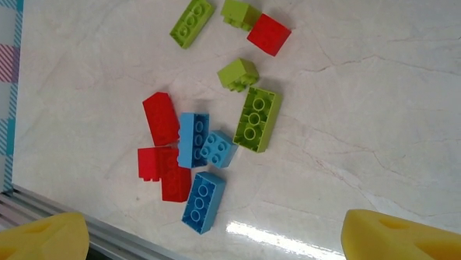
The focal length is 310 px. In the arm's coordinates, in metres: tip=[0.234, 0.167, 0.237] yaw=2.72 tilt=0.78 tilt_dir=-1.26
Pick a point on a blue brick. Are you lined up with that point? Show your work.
Blue brick: at (207, 188)
Spot straight below the gripper: (348, 166)
Offset right in the picture ≈ -0.145 m
Offset up in the picture ≈ -0.029 m
Picture right, in the arm's axes = (cos(yaw), sin(yaw)) = (cos(2.72), sin(2.72)) = (-0.912, 0.409)
Picture up, in the arm's axes = (-sin(yaw), cos(yaw)) = (-0.409, -0.912)
Move = offset right × picture right + offset up × picture up = -0.145 × (-0.912, 0.409) + (-0.029) × (-0.409, -0.912) = (0.144, -0.033) m
Target = tip + move = (0.234, 0.167) + (0.144, -0.033) = (0.378, 0.134) m
Length of the move = √(0.144² + (-0.033)²) = 0.148 m
Lined up (within 0.02 m)? 0.148 ≥ 0.02, so no
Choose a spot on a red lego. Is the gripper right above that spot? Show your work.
Red lego: at (268, 34)
Spot straight below the gripper: (348, 166)
Offset right in the picture ≈ -0.066 m
Offset up in the picture ≈ 0.134 m
Picture right, in the arm's axes = (cos(yaw), sin(yaw)) = (cos(2.72), sin(2.72)) = (-0.912, 0.409)
Picture up, in the arm's axes = (-sin(yaw), cos(yaw)) = (-0.409, -0.912)
Move = offset right × picture right + offset up × picture up = -0.066 × (-0.912, 0.409) + 0.134 × (-0.409, -0.912) = (0.005, -0.149) m
Target = tip + move = (0.234, 0.167) + (0.005, -0.149) = (0.239, 0.018) m
Length of the move = √(0.005² + (-0.149)²) = 0.149 m
Lined up (within 0.02 m)? 0.149 ≥ 0.02, so no
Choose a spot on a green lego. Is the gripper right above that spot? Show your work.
Green lego: at (199, 11)
Spot straight below the gripper: (348, 166)
Offset right in the picture ≈ -0.161 m
Offset up in the picture ≈ 0.186 m
Picture right, in the arm's axes = (cos(yaw), sin(yaw)) = (cos(2.72), sin(2.72)) = (-0.912, 0.409)
Picture up, in the arm's axes = (-sin(yaw), cos(yaw)) = (-0.409, -0.912)
Move = offset right × picture right + offset up × picture up = -0.161 × (-0.912, 0.409) + 0.186 × (-0.409, -0.912) = (0.071, -0.235) m
Target = tip + move = (0.234, 0.167) + (0.071, -0.235) = (0.305, -0.068) m
Length of the move = √(0.071² + (-0.235)²) = 0.245 m
Lined up (within 0.02 m)? 0.245 ≥ 0.02, so no
